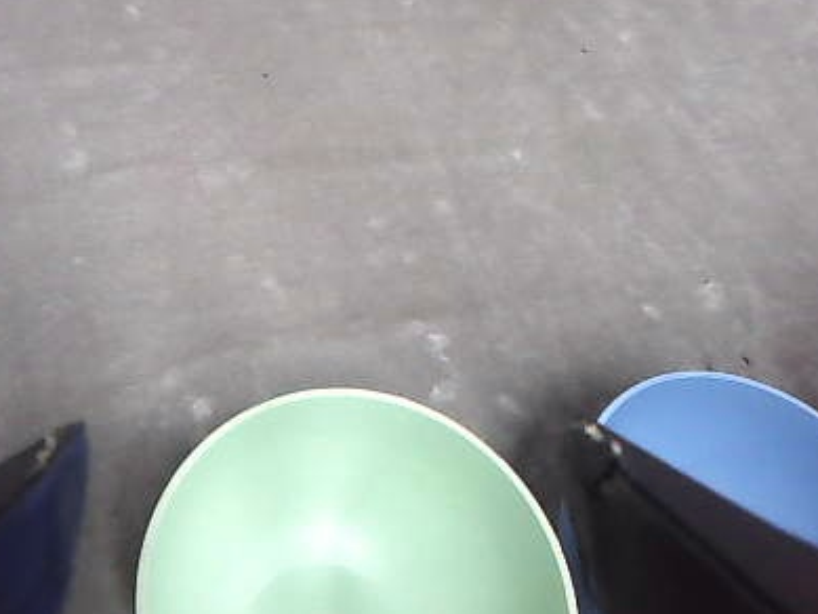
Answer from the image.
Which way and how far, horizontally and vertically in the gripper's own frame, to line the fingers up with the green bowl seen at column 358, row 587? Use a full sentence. Move the gripper 13 mm to the right and 187 mm down.
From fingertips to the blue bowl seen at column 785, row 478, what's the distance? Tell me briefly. Around 362 mm, I'd say.
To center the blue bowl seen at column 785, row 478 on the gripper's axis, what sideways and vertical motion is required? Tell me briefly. Shift 202 mm to the right and 168 mm down.
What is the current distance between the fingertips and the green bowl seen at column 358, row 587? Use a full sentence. The green bowl seen at column 358, row 587 is 273 mm away.
